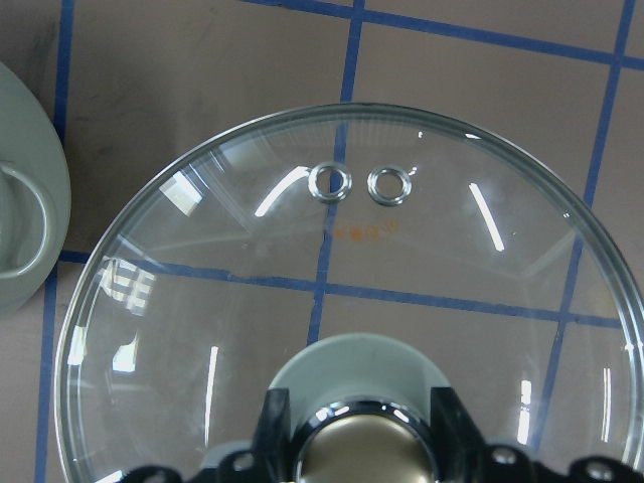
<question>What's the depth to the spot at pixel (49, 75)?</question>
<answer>About 38.4 cm</answer>
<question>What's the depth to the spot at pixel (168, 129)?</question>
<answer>About 39.6 cm</answer>
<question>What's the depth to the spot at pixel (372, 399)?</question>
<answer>About 13.7 cm</answer>
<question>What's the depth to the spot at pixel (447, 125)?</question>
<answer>About 18.9 cm</answer>
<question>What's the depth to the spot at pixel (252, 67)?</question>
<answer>About 39.2 cm</answer>
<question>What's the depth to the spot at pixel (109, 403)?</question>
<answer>About 20.9 cm</answer>
